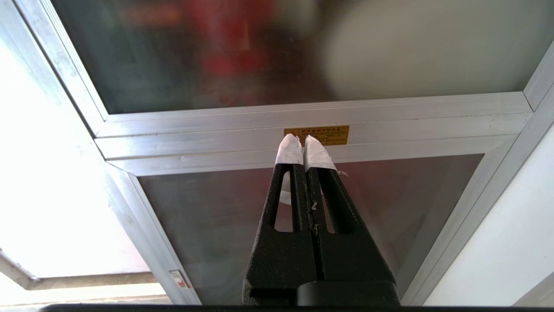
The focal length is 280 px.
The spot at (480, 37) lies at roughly 0.329 meters from the camera.
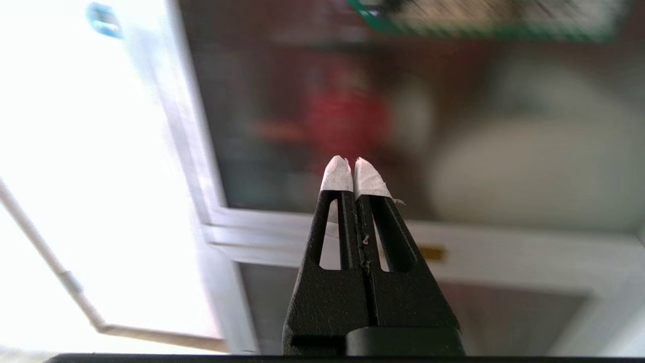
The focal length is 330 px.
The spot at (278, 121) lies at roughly 0.402 meters from the camera.
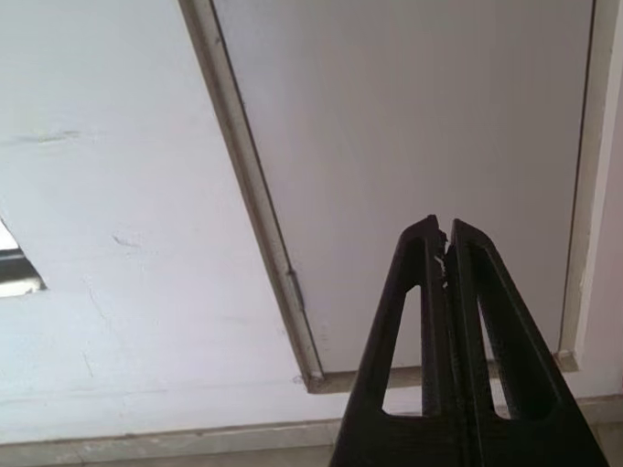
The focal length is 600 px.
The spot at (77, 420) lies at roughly 1.418 meters from the camera.
